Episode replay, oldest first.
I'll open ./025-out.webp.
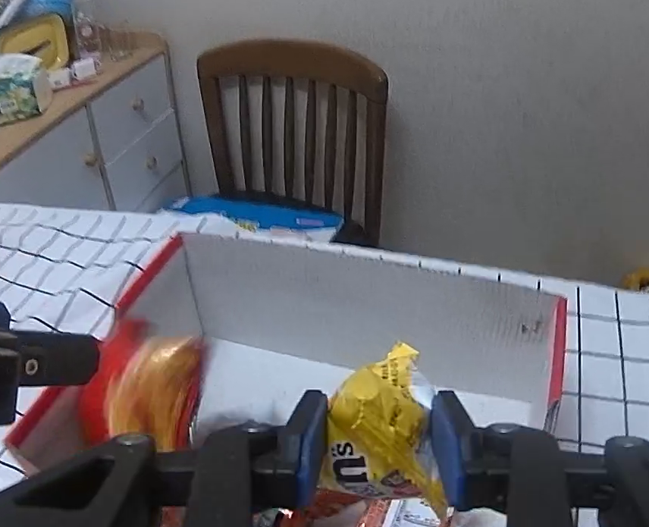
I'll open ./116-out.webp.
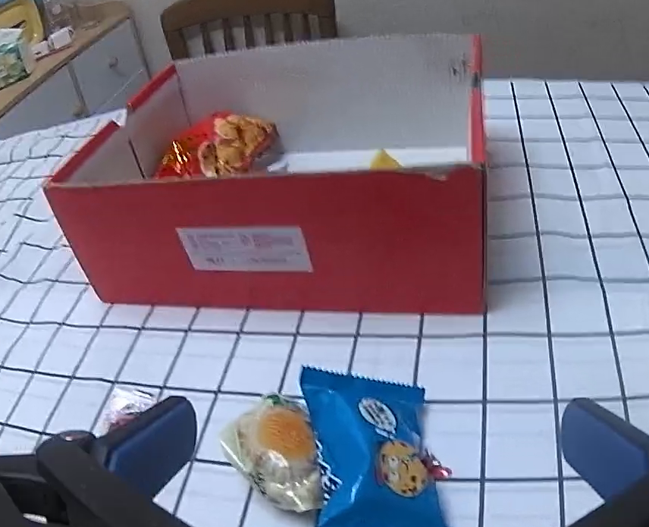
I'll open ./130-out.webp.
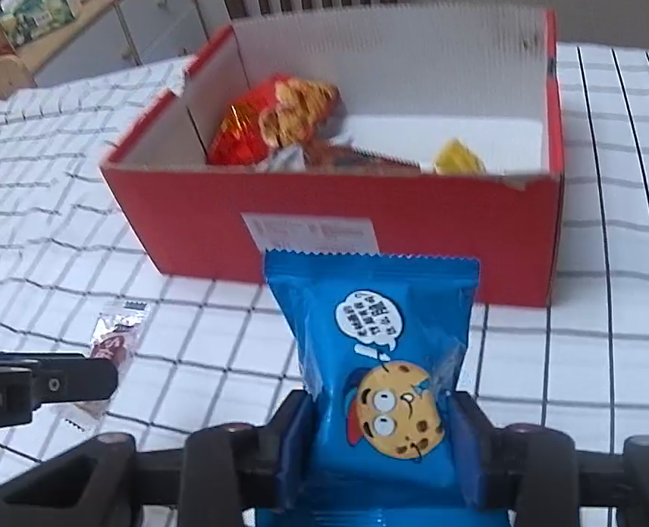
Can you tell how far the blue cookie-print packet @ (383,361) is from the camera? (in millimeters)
138 millimetres
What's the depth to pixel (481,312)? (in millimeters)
338 millimetres
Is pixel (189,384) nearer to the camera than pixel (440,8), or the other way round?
pixel (189,384)
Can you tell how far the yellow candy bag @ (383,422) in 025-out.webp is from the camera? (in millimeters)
127 millimetres
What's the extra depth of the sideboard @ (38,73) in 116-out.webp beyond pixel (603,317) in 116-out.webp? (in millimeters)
643 millimetres
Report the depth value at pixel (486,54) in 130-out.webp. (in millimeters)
426 millimetres
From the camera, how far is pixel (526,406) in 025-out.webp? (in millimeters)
395 millimetres
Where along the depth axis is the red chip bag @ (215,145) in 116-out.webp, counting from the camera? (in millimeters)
454 millimetres
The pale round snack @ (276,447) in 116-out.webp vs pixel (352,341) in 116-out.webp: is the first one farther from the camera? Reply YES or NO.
NO
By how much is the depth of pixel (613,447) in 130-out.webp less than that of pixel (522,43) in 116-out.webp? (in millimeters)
924 millimetres
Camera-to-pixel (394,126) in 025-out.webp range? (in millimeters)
1176 millimetres
